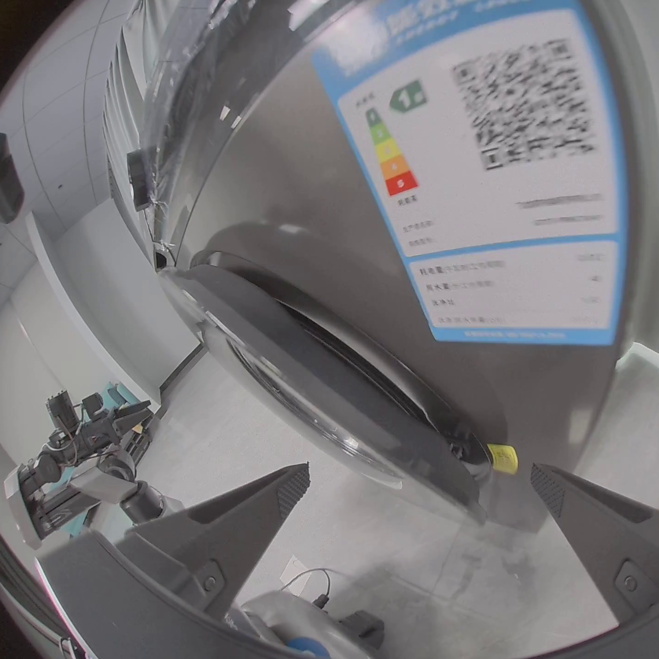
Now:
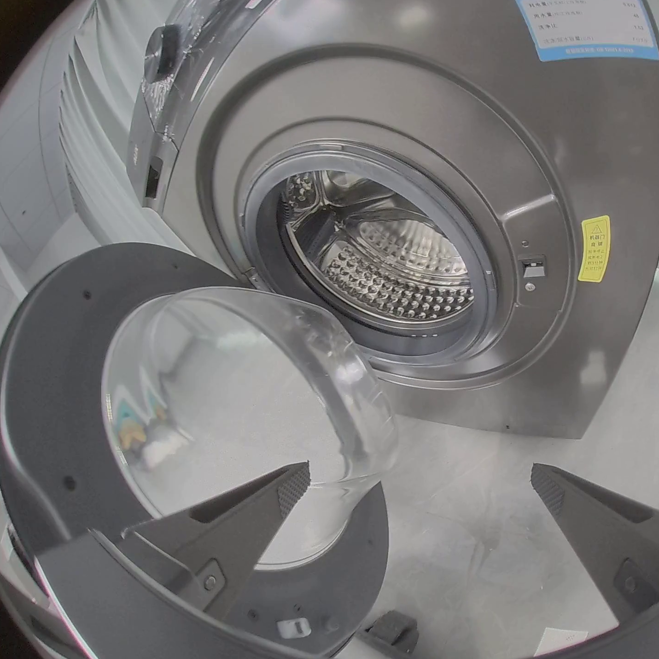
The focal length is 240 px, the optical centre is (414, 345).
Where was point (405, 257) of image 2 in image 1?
hidden
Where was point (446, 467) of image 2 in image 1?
[408, 534]
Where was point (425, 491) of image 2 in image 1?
[386, 551]
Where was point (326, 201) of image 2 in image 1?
hidden
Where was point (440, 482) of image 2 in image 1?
[401, 546]
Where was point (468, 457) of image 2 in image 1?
[429, 529]
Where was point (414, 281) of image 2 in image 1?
hidden
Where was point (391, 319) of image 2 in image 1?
hidden
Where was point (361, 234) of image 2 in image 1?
hidden
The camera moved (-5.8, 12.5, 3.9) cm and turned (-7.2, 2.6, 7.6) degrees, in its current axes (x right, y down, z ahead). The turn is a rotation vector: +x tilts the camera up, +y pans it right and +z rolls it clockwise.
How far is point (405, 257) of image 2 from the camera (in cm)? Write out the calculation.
Match in image 1: hidden, so can't triangulate
Estimated depth ≈ 54.1 cm
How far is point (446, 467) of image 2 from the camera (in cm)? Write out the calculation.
Match in image 1: (408, 534)
Lens distortion: too large to triangulate
Estimated depth ≈ 54.3 cm
